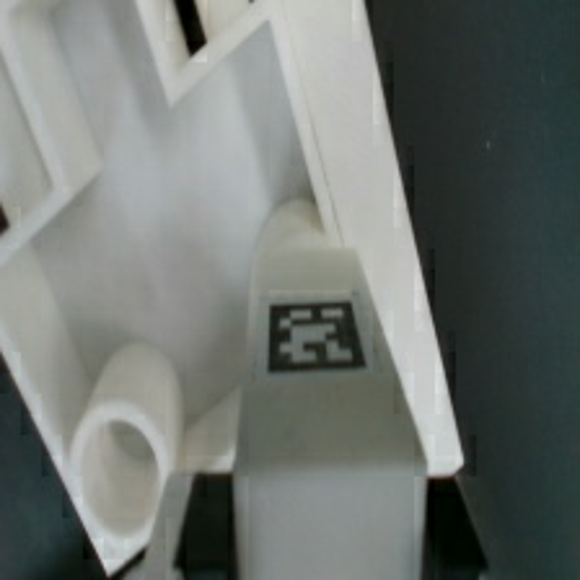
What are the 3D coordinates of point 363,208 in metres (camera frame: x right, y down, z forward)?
(0.021, -0.013, 0.125)

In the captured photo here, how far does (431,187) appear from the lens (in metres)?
0.156

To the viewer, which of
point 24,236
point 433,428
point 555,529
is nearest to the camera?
point 24,236

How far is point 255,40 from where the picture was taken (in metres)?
0.138

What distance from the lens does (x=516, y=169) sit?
0.517 feet

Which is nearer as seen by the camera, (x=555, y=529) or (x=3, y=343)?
(x=3, y=343)

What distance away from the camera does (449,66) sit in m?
0.148

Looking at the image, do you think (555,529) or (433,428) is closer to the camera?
(433,428)

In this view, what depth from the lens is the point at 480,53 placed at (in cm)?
14.8

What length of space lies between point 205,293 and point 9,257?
0.061 metres

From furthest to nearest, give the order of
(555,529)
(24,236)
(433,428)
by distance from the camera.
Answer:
(555,529) > (433,428) > (24,236)

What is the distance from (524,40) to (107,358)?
16.7 centimetres

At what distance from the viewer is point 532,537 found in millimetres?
193

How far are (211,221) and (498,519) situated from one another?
0.150m

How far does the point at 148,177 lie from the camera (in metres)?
0.144

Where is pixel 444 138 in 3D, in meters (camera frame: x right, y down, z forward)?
(0.056, -0.031, 0.153)

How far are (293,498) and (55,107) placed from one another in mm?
103

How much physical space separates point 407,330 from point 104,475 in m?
0.111

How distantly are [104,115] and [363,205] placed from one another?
0.088 meters

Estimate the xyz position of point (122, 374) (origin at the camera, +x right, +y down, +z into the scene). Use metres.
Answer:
(-0.060, 0.017, 0.143)

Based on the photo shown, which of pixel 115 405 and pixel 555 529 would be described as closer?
pixel 115 405

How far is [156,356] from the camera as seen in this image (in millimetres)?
154

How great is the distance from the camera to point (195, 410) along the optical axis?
6.40 inches
